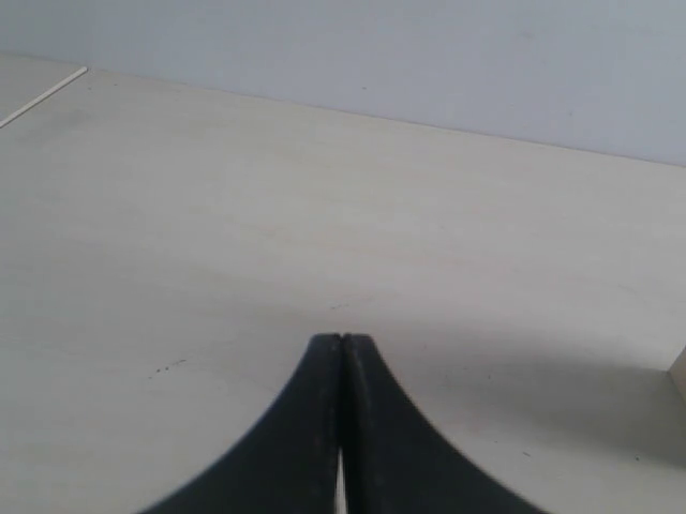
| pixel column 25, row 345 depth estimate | 12.6 inches. |
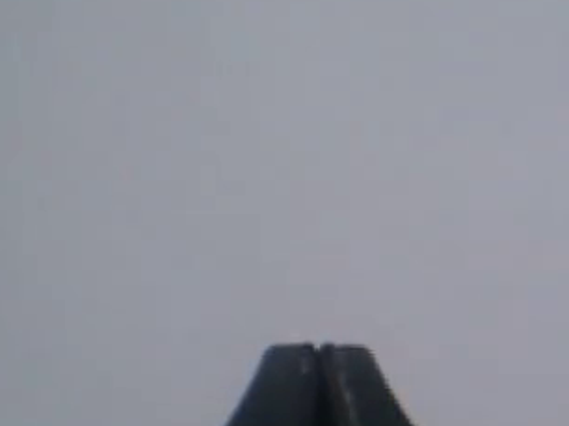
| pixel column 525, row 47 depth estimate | 21.6 inches. |
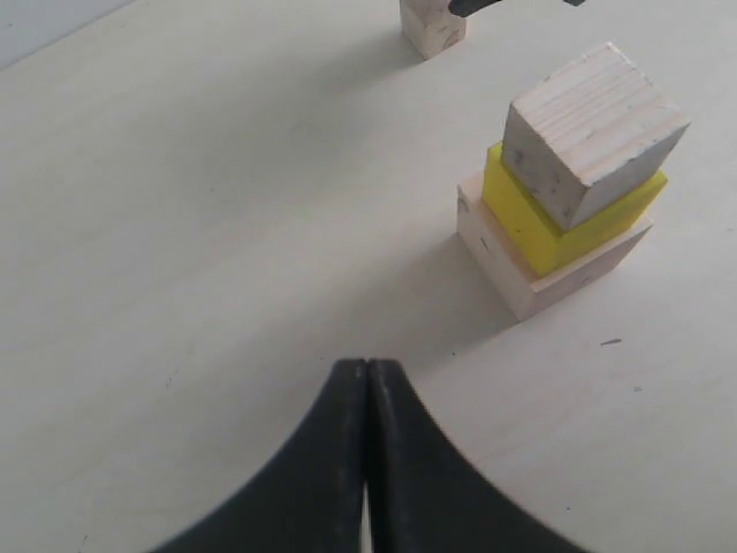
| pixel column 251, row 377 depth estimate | 16.0 inches. |
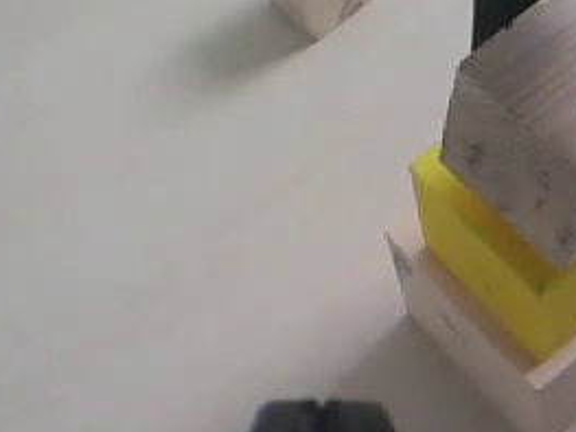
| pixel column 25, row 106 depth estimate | 22.1 inches. |
